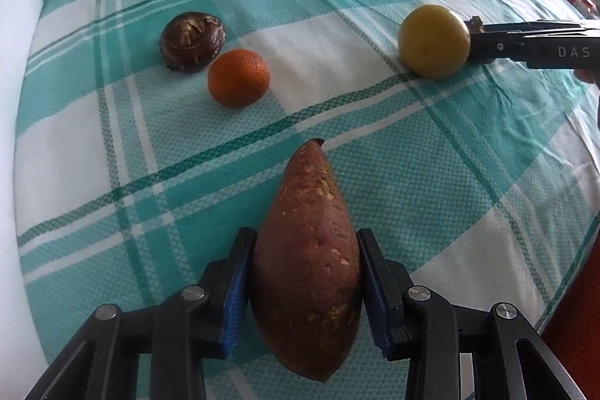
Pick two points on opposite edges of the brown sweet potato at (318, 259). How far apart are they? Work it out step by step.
Physical size ≈ 3.7 cm
Endpoints: (252, 259), (360, 260)
Apparent size = √((360 - 252)² + (260 - 259)²) = 108 px
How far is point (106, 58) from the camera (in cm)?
17.1
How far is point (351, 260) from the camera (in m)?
0.09
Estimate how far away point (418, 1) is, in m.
0.24
